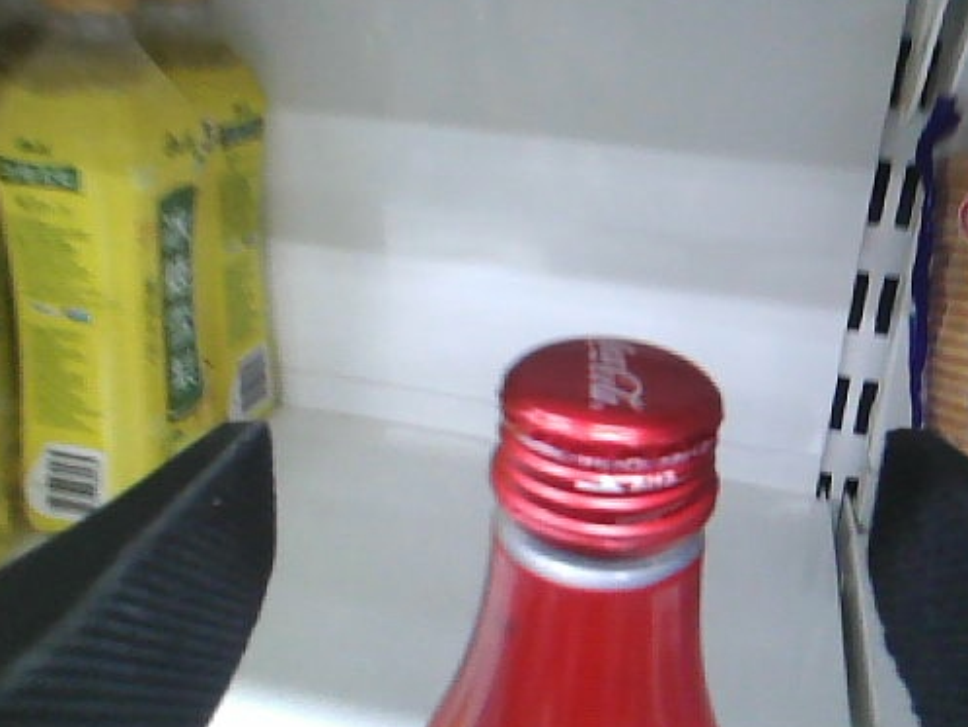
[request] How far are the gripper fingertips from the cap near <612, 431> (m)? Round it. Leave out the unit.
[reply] 0.02
